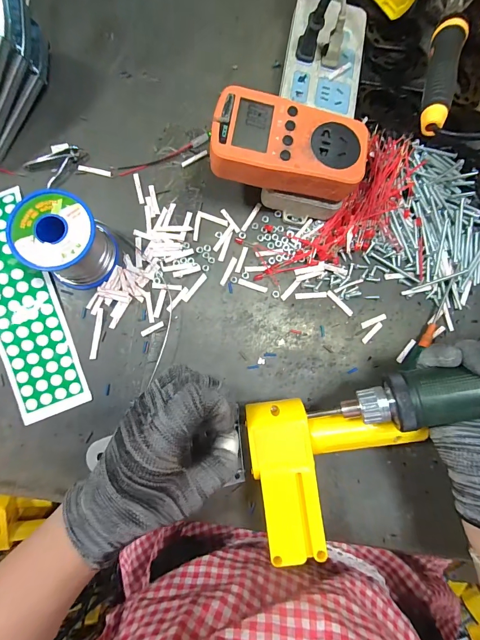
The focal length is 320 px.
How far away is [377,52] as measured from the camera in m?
0.335

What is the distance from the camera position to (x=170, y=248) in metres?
0.313

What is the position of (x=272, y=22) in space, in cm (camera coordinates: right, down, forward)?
(3.6, -33.2, 35.5)

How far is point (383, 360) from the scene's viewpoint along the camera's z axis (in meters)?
0.311

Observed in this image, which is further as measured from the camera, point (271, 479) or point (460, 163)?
point (460, 163)

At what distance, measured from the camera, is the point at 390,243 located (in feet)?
1.063

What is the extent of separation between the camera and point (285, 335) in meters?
0.308

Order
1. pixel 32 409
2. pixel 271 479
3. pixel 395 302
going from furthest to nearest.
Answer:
pixel 395 302, pixel 32 409, pixel 271 479

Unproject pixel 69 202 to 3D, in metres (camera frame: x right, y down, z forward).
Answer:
(-0.136, -0.094, 0.254)

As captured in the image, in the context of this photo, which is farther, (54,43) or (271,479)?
(54,43)

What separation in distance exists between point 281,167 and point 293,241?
80 mm

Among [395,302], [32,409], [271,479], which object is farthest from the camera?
[395,302]

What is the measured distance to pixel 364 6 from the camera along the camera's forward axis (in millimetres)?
337

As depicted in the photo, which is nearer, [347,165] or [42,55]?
[347,165]

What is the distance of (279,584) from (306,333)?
21.1 centimetres

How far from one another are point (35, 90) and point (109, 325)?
24.6 cm

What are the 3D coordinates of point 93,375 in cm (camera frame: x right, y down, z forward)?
(-13.6, 5.2, 29.5)

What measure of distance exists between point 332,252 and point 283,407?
15.9cm

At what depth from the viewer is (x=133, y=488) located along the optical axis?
0.652ft

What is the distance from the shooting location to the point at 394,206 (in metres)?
0.322

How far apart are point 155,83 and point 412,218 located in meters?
0.308

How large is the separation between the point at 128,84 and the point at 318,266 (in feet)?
0.922

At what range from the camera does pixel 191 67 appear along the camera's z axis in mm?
346
